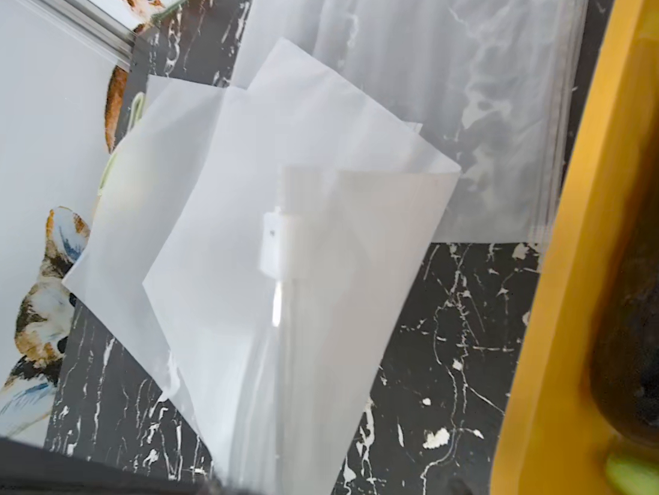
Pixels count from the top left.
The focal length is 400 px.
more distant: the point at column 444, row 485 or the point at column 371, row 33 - The point at column 371, row 33.
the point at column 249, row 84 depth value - 36.5 cm.
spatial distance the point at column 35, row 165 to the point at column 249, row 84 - 37.2 cm.
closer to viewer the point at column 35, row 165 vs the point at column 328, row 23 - The point at column 328, row 23.
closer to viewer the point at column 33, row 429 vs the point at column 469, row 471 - The point at column 469, row 471.
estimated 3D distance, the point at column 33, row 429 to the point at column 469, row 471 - 58.9 cm.
